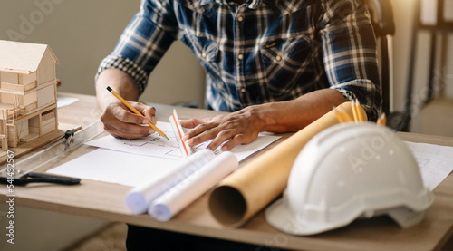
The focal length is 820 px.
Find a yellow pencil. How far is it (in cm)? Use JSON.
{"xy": [135, 111], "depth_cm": 184.7}
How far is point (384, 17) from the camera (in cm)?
228.8
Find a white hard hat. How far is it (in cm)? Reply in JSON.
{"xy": [351, 182], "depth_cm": 133.2}
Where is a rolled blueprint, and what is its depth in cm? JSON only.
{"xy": [265, 175], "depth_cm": 143.3}
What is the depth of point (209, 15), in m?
2.173
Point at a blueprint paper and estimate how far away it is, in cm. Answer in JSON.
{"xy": [171, 145], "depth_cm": 175.2}
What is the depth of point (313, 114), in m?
1.889
